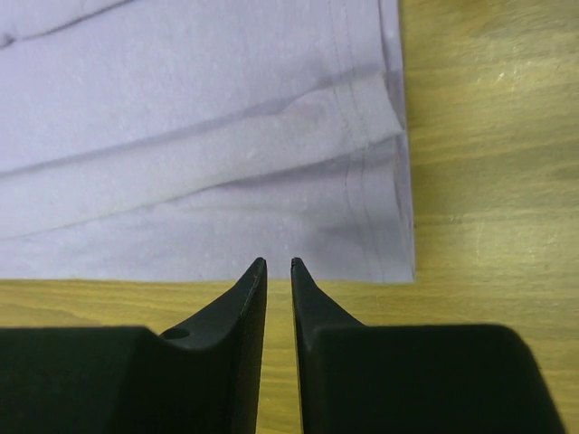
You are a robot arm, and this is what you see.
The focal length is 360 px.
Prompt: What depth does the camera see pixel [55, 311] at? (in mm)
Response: 273 mm from the camera.

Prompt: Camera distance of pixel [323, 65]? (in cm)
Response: I'd say 15.4 cm.

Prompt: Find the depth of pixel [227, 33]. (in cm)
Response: Somewhere near 16.4 cm.

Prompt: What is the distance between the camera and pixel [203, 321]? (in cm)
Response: It's 8.4 cm away.

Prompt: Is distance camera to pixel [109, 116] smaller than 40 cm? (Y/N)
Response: Y

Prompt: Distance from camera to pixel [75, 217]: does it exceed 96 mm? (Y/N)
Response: Y

